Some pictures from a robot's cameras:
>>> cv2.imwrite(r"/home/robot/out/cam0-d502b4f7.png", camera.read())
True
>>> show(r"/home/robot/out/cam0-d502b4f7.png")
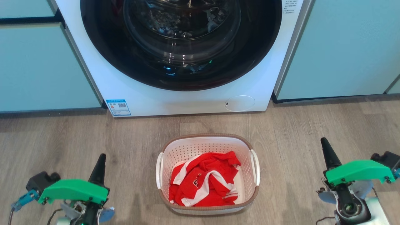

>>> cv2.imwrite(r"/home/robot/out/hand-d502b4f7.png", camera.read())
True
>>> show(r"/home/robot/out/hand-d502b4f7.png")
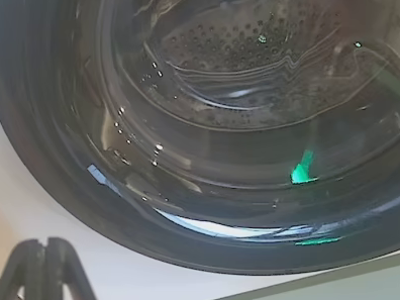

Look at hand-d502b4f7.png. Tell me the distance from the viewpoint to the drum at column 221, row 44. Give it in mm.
About 488 mm
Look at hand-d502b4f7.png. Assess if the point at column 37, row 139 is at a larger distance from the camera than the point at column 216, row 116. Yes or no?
No
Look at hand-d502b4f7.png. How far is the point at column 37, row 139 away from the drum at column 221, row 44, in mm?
About 191 mm
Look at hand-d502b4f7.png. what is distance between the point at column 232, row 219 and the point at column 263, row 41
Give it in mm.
About 177 mm
